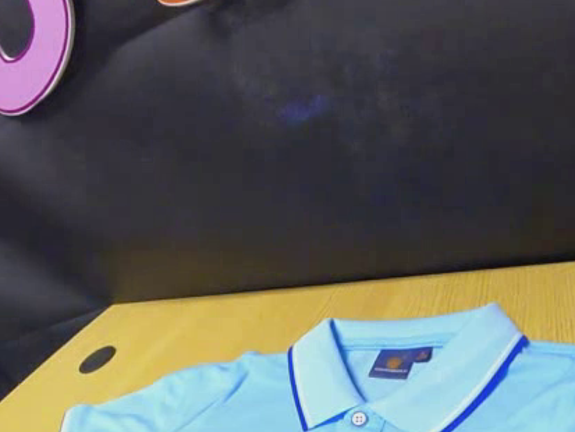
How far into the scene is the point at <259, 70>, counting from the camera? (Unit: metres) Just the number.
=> 0.349
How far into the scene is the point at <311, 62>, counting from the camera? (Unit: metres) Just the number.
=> 0.331
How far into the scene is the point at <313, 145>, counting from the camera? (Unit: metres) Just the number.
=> 0.363
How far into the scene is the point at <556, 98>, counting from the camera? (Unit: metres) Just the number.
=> 0.268
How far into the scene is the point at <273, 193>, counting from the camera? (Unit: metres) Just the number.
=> 0.398
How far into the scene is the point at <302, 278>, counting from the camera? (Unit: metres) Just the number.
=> 0.436
